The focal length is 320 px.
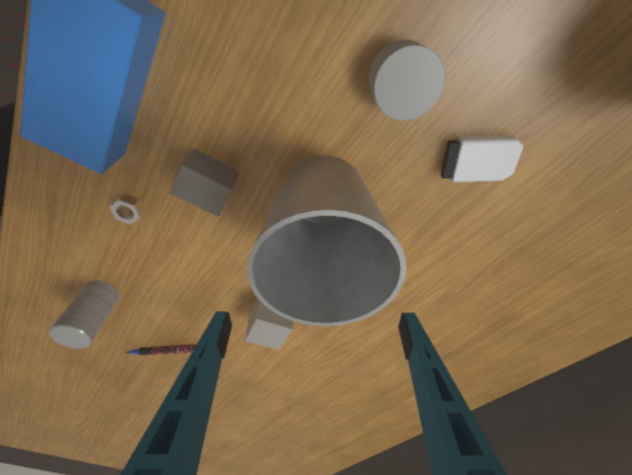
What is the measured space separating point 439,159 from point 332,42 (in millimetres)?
106

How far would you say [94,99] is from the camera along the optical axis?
0.576ft

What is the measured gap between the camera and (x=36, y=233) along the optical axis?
0.896ft

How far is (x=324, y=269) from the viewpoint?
0.228 metres

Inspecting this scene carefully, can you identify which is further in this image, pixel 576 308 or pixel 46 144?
pixel 576 308

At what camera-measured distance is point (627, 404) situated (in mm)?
425

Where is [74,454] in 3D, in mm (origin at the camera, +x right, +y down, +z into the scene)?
(-430, 388, 577)

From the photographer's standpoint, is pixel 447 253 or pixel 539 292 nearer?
pixel 447 253

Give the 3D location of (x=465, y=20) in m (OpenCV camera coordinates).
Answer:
(0.083, -0.120, 0.179)

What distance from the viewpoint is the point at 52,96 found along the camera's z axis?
0.573 ft

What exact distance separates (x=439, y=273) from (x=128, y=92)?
0.273 meters

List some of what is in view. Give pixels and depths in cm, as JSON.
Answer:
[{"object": "cup", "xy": [326, 249], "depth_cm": 24.0}, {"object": "nut", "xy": [124, 212], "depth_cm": 25.5}, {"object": "block", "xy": [205, 182], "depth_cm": 21.2}, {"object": "plug", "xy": [481, 158], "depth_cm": 21.6}, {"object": "cylinder", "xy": [407, 79], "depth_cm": 17.7}]

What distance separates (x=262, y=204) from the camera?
253 millimetres

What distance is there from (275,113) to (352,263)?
4.42 inches

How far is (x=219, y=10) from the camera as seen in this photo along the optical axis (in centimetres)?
17.8

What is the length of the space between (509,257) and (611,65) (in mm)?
152

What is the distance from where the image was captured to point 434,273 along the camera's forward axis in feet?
0.976

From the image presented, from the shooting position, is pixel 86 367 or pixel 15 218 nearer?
pixel 15 218
